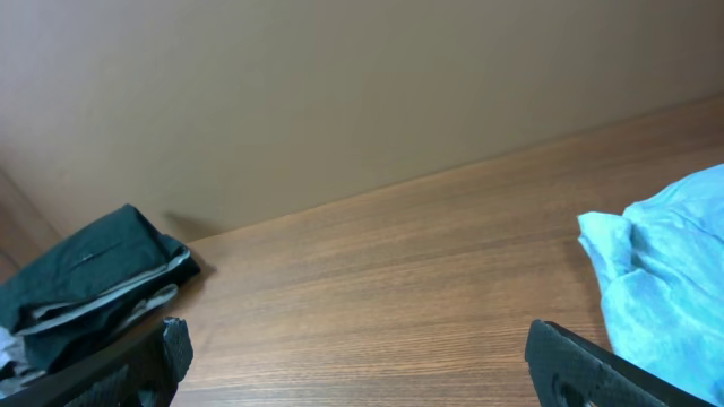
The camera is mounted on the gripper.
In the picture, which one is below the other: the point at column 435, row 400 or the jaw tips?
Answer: the point at column 435, row 400
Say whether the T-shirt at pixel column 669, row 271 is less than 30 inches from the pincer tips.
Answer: yes
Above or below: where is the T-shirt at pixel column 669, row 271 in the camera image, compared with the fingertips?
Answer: above
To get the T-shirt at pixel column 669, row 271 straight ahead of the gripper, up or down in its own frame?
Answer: down
